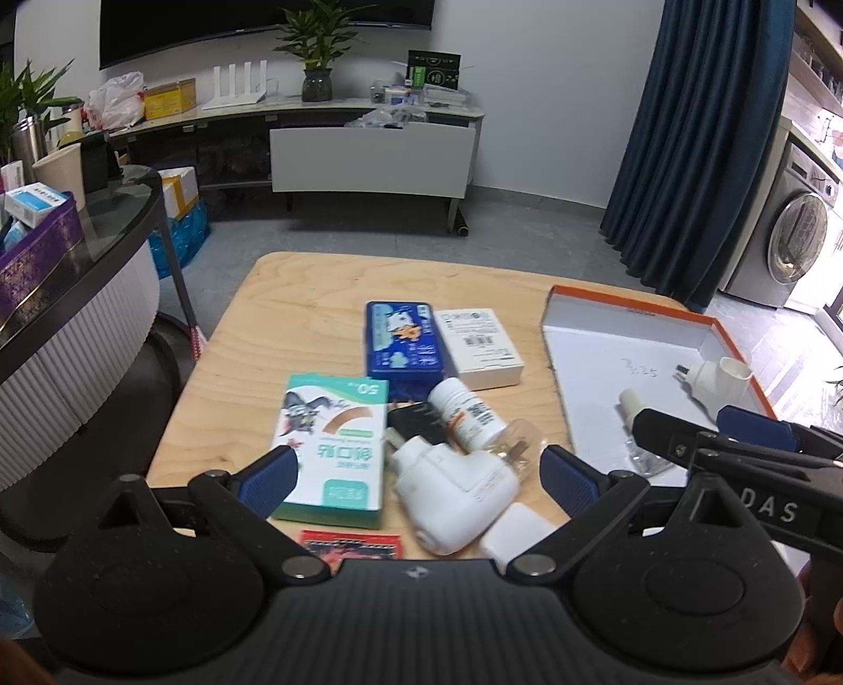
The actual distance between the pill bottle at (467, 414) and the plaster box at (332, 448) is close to 3.7 inches.
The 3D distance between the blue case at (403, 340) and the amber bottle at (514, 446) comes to 4.7 inches.
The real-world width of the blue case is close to 2.2 inches.
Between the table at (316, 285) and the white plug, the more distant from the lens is the table.
